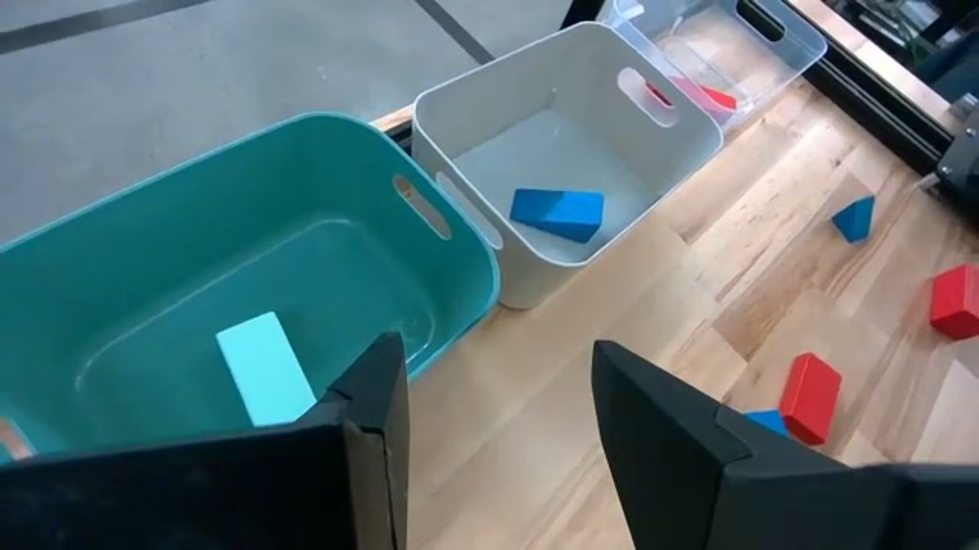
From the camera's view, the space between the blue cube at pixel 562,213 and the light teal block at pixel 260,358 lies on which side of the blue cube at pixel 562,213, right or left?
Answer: left
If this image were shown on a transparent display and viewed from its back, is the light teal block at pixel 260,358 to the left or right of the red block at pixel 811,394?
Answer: right
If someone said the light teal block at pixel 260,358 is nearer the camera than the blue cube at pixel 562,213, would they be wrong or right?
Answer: right
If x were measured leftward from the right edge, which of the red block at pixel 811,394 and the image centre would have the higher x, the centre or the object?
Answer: the centre
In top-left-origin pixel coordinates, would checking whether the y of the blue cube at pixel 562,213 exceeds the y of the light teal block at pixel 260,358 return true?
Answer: no
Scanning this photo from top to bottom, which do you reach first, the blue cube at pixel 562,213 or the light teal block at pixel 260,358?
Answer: the blue cube
